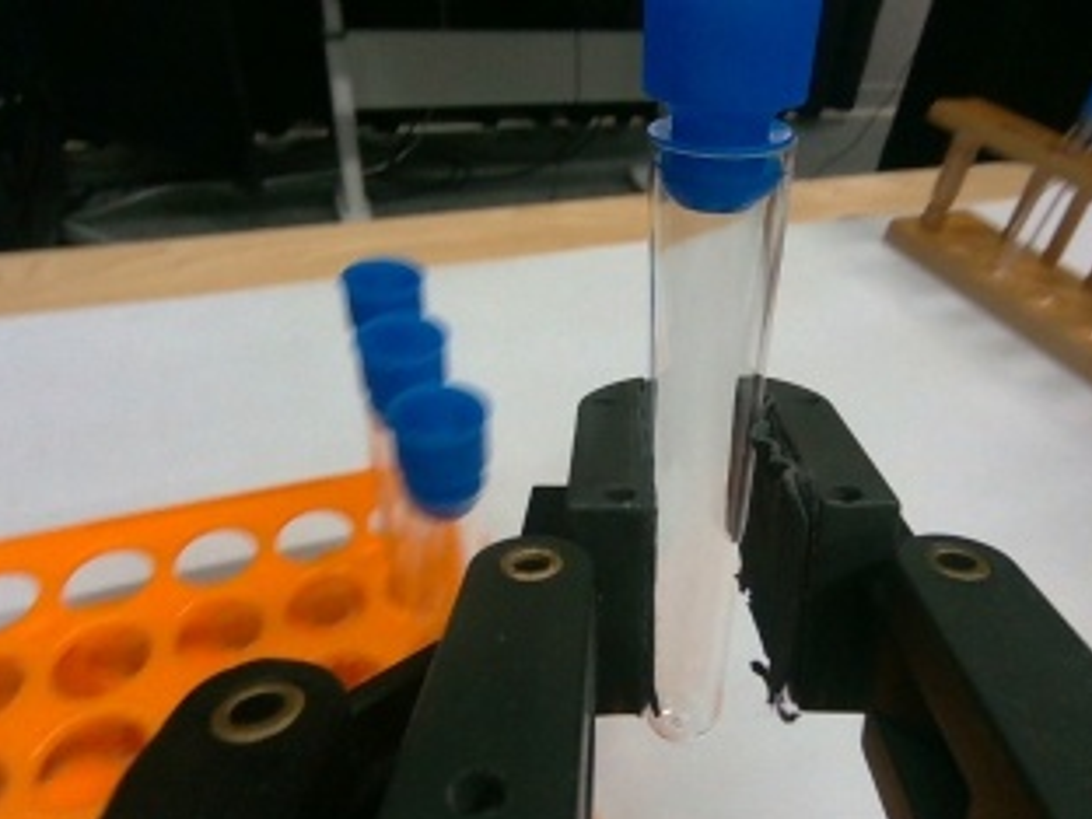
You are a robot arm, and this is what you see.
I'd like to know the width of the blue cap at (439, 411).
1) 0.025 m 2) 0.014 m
2
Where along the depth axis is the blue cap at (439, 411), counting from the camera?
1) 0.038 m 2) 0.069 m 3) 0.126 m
3
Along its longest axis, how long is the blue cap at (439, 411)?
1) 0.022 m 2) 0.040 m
1
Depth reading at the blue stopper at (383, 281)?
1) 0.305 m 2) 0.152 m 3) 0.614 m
2
